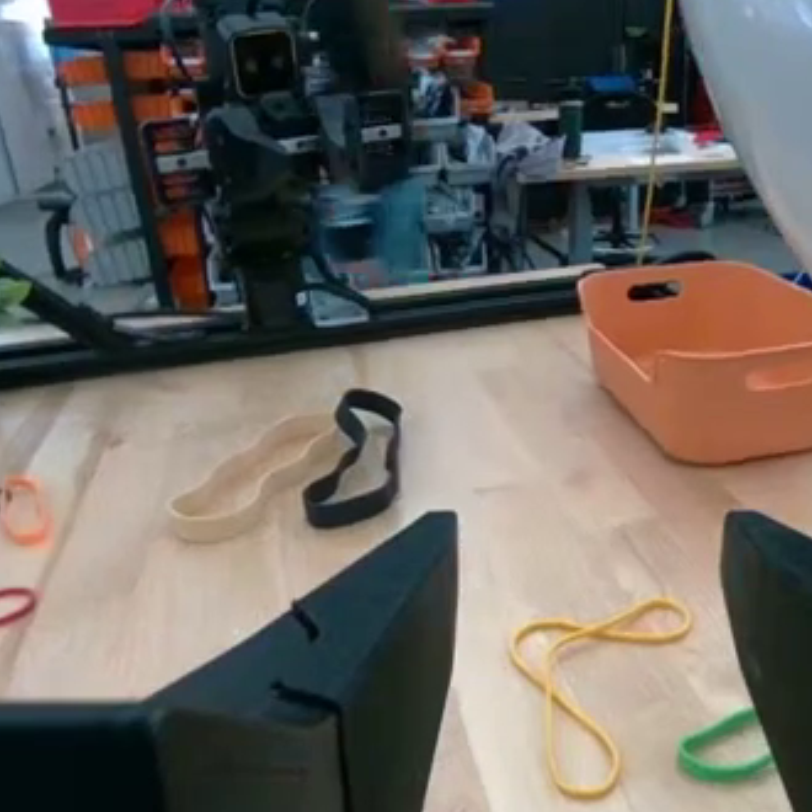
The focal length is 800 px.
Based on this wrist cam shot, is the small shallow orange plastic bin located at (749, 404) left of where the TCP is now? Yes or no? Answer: No
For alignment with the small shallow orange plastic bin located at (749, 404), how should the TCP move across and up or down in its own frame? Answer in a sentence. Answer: Aligning the claw with the small shallow orange plastic bin located at (749, 404) in the tool frame takes 12.7 cm to the right and 10.6 cm down.
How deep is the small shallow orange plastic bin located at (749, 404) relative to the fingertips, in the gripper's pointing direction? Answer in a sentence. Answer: Moving straight along its axis, the tool tip reaches the level of the small shallow orange plastic bin located at (749, 404) after 33.9 cm.
